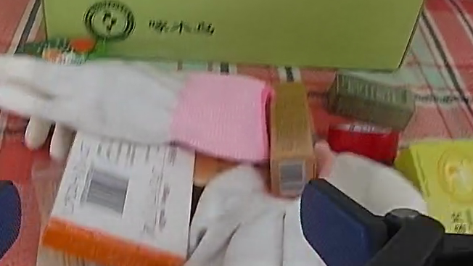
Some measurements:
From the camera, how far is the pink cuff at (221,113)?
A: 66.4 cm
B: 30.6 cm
B
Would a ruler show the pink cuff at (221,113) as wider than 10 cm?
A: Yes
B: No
B
